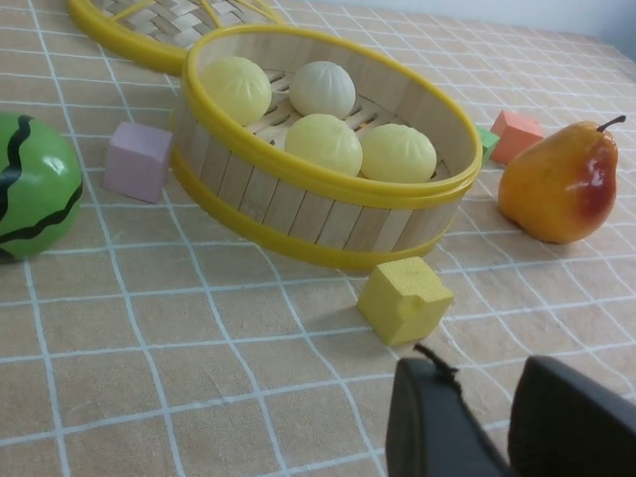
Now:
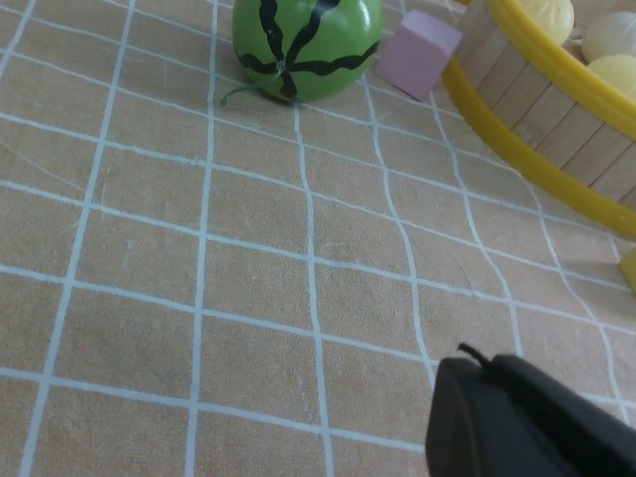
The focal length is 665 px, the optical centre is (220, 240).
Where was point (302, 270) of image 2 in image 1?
[52, 449]
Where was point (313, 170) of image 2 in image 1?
[52, 327]
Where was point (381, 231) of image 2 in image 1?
[129, 368]
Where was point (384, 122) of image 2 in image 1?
[119, 241]
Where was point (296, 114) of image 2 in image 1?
[27, 266]
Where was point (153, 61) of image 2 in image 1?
out of view
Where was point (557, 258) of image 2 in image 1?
[301, 322]
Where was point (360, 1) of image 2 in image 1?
[46, 158]
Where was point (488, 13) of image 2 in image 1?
[188, 109]
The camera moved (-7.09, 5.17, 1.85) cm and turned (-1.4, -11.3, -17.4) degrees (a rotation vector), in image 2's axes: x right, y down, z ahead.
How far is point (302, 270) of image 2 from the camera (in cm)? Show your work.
In image 1: (52, 449)
Lens distortion: small
Corrected for the turn = (52, 449) rotated by (1.4, 11.3, 17.4) degrees = (136, 386)
Parallax in x = 136 - 302 = -166 px
Pixels from centre = 136 - 220 = -84 px
Depth = (focal length * move right - pixels from centre * move ahead) / parallax = (665 * (-7.09) - (-84) * 1.85) / (-166) = (-4714.85 - (-155.4)) / (-166) = -4559.45 / (-166) = 27.5 cm
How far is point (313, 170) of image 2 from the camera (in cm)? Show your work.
In image 1: (52, 327)
Lens distortion: small
Corrected for the turn = (52, 327) rotated by (1.4, 11.3, 17.4) degrees = (170, 275)
Parallax in x = 170 - 313 = -143 px
Pixels from centre = 170 - 220 = -50 px
Depth = (focal length * move right - pixels from centre * move ahead) / parallax = (665 * (-7.09) - (-50) * 1.85) / (-143) = (-4714.85 - (-92.5)) / (-143) = -4622.35 / (-143) = 32.3 cm
